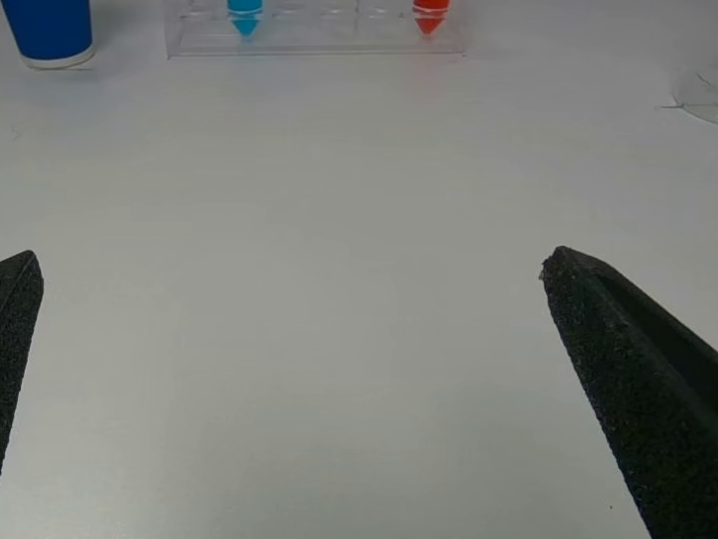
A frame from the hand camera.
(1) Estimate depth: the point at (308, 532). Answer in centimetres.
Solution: 22.4
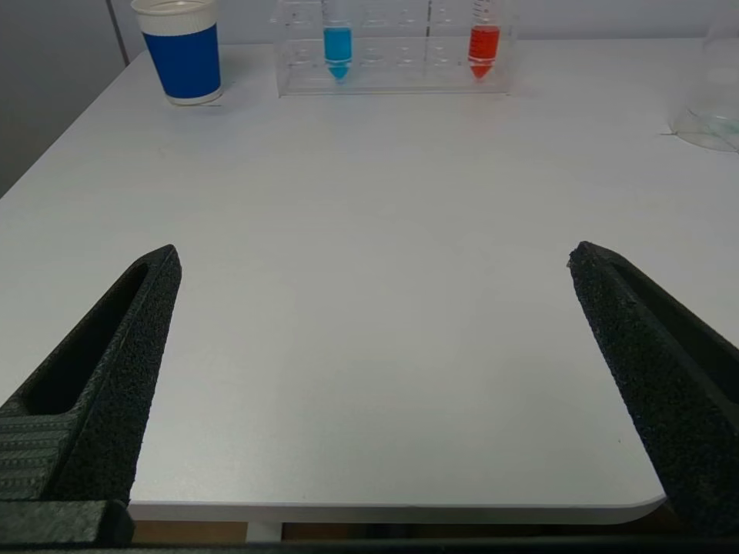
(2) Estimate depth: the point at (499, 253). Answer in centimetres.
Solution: 34.0
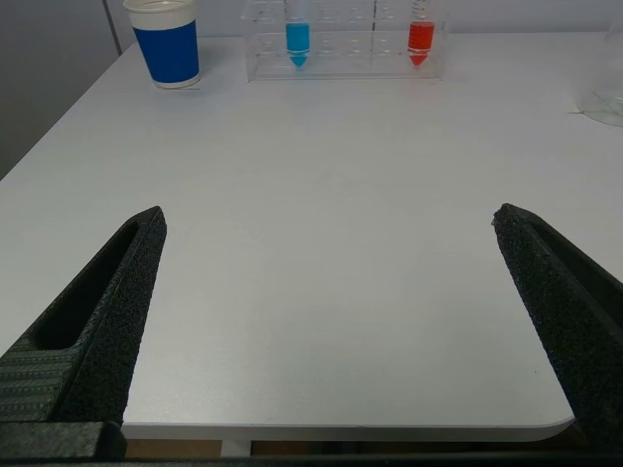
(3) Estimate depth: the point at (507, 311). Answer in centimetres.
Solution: 26.6
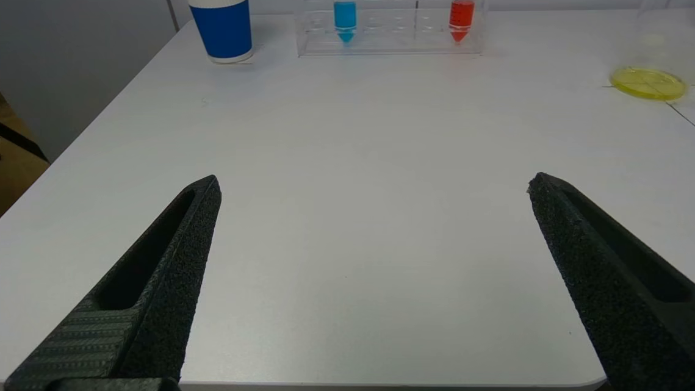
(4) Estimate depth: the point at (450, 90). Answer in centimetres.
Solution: 45.0
